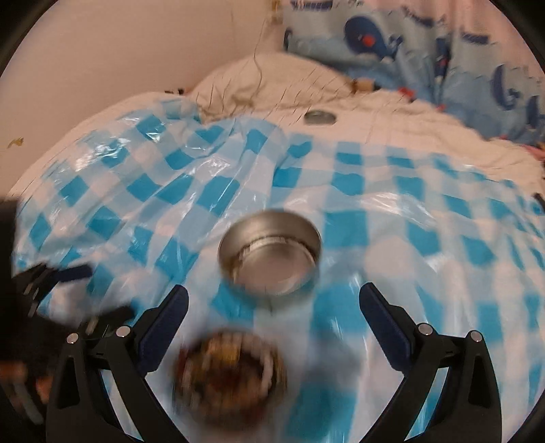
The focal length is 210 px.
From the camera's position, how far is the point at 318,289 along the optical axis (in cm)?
20.5

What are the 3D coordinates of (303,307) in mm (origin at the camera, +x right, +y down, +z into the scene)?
(29, 77, 193)

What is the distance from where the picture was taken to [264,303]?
0.18 m

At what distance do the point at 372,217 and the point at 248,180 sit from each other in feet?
0.57

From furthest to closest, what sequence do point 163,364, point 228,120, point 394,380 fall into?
point 228,120
point 163,364
point 394,380

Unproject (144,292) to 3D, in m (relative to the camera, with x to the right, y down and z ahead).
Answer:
(-0.154, 0.076, 0.206)

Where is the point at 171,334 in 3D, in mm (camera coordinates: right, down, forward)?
(-48, 50, 81)

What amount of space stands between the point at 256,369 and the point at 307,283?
89 mm

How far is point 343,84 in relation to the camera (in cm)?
71.1

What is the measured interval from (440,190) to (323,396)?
36.8 centimetres

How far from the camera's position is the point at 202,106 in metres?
0.58

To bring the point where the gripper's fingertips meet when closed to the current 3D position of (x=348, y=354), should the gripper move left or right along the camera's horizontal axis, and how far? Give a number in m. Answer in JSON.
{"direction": "right", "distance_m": 0.065}

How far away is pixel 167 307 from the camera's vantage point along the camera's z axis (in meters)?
0.08

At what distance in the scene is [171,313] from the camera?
0.09m

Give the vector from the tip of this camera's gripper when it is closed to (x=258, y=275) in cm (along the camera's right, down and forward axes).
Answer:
(-1.8, 1.4, 9.4)

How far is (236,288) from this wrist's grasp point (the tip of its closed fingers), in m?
0.06

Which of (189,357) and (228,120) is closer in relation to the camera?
(189,357)

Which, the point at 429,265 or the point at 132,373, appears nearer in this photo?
the point at 132,373

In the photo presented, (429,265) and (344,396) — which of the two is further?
(429,265)

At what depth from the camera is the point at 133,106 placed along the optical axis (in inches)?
14.41

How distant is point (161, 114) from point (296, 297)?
0.49 metres

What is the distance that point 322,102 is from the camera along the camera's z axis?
671 mm

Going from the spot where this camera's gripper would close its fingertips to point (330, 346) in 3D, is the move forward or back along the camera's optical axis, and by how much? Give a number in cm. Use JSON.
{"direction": "forward", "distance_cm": 3.0}

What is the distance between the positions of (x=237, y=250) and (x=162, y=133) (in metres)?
0.35

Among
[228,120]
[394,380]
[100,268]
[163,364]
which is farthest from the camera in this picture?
[228,120]

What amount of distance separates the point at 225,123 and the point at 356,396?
1.876ft

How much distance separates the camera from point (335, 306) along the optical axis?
0.18m
